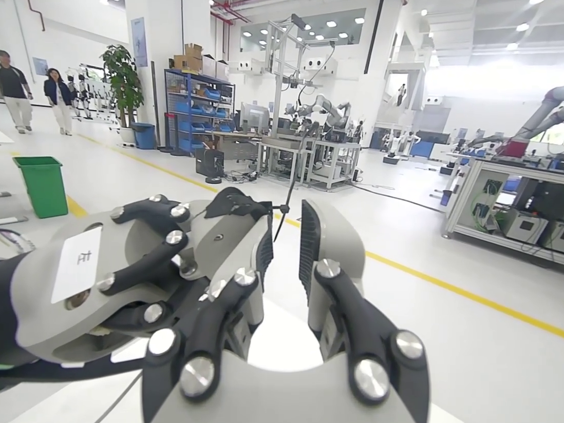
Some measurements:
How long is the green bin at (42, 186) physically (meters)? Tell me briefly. Approximately 0.50 metres.
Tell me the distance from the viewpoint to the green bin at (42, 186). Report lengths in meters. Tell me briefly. Looks like 1.84 metres.
